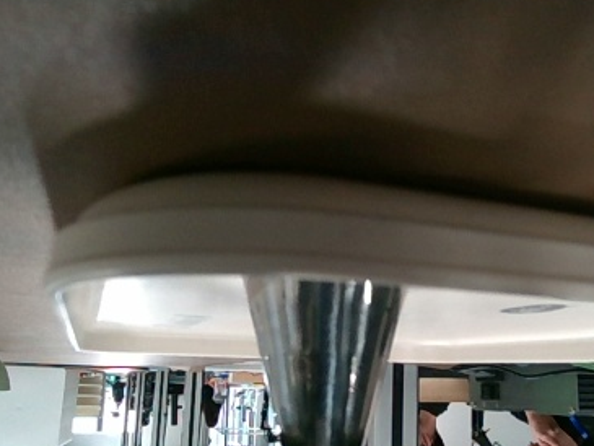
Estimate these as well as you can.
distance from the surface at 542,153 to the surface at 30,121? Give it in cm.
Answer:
5.7 cm.
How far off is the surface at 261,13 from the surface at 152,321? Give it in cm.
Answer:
27.0 cm.
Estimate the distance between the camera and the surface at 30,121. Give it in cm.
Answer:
7.1 cm.
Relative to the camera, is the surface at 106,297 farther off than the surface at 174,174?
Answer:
Yes.
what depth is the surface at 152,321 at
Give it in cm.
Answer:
30.4 cm.
